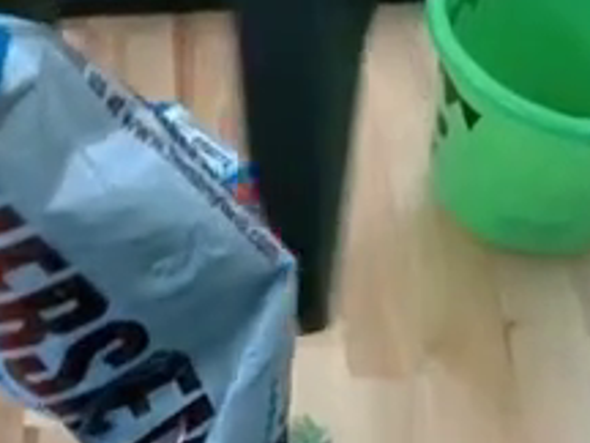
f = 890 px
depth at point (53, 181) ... 7.5 cm
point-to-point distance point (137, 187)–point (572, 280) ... 49.5 cm
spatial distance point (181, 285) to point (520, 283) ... 47.7 cm
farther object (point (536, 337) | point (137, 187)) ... Point (536, 337)
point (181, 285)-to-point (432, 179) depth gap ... 47.9 cm
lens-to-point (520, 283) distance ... 53.6 cm
